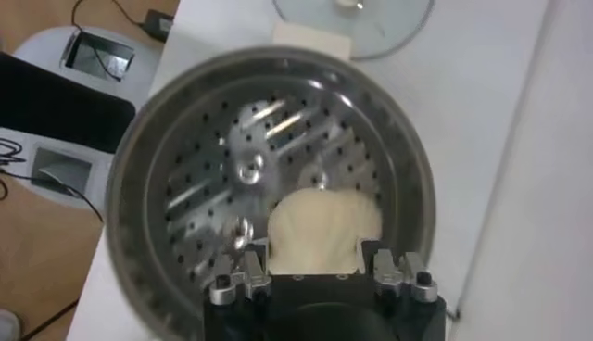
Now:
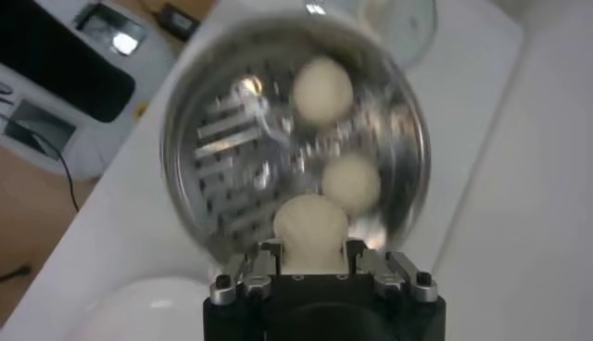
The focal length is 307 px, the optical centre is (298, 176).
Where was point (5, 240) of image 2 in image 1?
[64, 272]
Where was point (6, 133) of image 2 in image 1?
[31, 184]
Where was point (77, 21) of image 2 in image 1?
[65, 58]
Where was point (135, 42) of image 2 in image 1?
[125, 61]
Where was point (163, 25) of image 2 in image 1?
[151, 34]
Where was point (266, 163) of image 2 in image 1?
[244, 218]
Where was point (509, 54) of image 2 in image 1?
out of view
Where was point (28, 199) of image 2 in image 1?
[72, 233]
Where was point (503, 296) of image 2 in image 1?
[558, 304]
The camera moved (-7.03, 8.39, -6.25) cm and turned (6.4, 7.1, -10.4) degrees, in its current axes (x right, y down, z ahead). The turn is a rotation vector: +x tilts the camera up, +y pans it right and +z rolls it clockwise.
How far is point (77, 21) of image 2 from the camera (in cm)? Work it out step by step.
Same point in image 1: (65, 58)
Lens distortion: small
Corrected for the turn = (65, 58) rotated by (-6.4, -7.1, 10.4) degrees = (37, 41)
Shift in x = 37 − 77 = -40 px
Pixels from centre = 37 − 298 = -261 px
Depth = (focal length × move right − pixels from centre × move ahead) ÷ shift = (307 × (-7.03) − (-261) × (-6.25)) ÷ (-40) = (-2158.21 − 1631.25) ÷ (-40) = -3789.46 ÷ (-40) = 94.7 cm
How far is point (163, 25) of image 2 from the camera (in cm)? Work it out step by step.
Same point in image 1: (151, 34)
Lens distortion: small
Corrected for the turn = (151, 34) rotated by (-6.4, -7.1, 10.4) degrees = (136, 39)
Shift in x = 136 − 163 = -27 px
Pixels from centre = 136 − 298 = -162 px
Depth = (focal length × move right − pixels from centre × move ahead) ÷ shift = (307 × (-7.03) − (-162) × (-6.25)) ÷ (-27) = (-2158.21 − 1012.5) ÷ (-27) = -3170.71 ÷ (-27) = 117.4 cm
